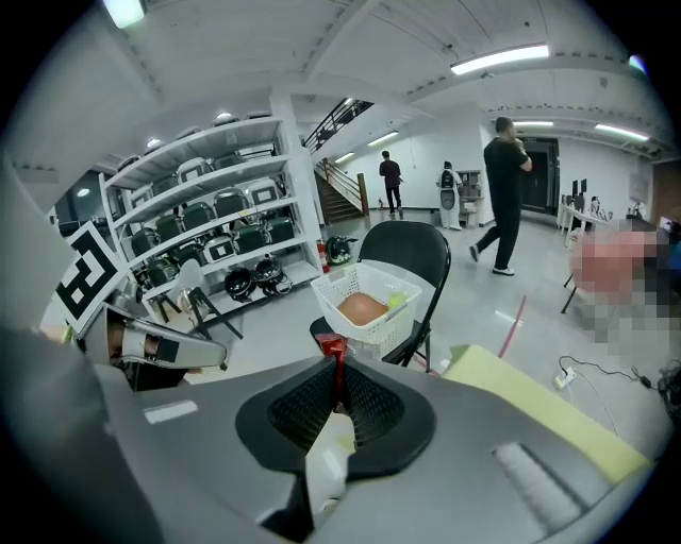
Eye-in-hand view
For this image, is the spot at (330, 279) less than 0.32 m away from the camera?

Nope

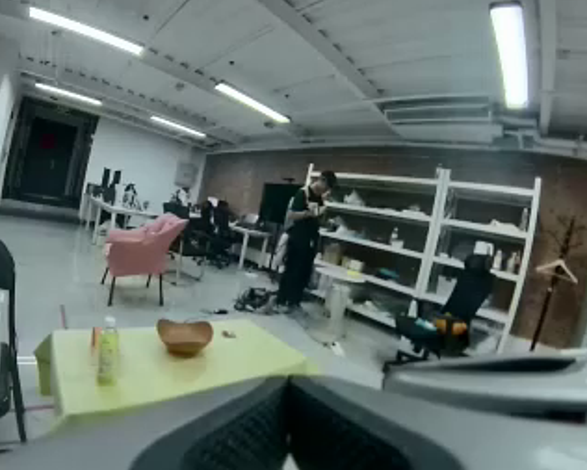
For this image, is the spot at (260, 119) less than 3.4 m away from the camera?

Nope

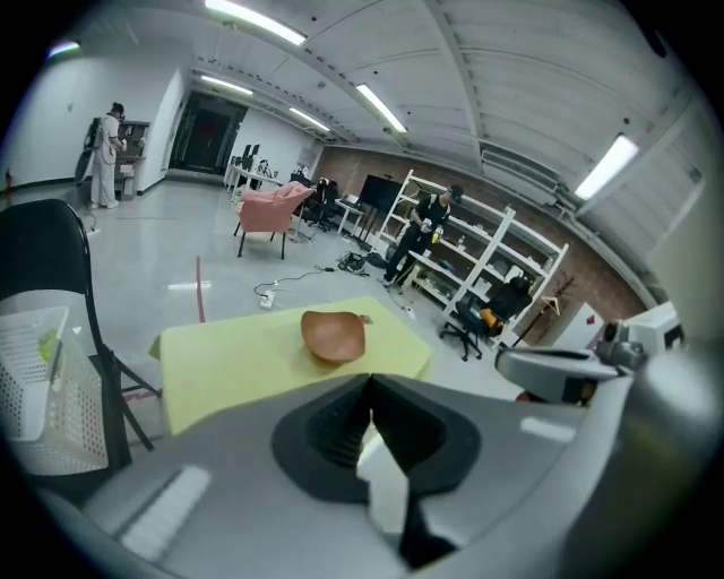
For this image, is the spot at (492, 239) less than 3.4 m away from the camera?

Yep

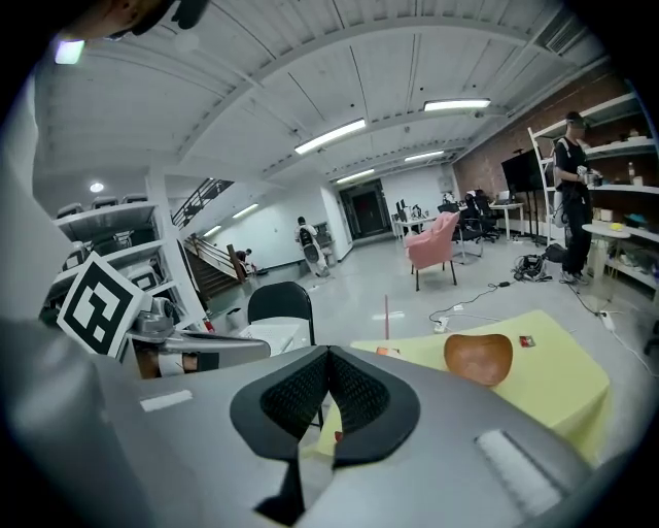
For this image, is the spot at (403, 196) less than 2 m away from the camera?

Nope

